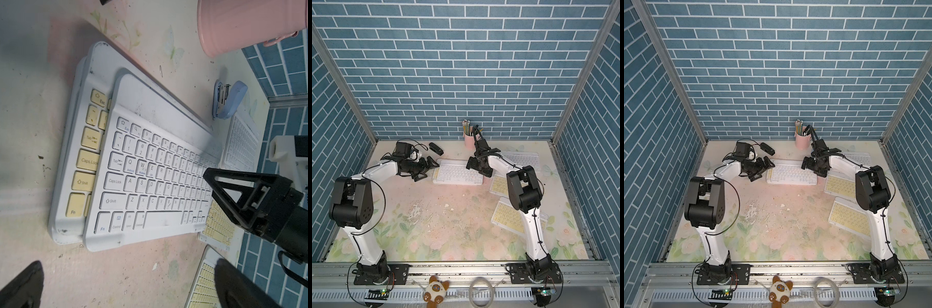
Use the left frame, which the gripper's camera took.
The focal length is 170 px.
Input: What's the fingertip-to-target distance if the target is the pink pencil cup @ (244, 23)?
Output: Estimated at 28.2 centimeters.
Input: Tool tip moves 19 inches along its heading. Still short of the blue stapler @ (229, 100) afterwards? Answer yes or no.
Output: No
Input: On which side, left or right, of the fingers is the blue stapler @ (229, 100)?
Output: The blue stapler @ (229, 100)? right.
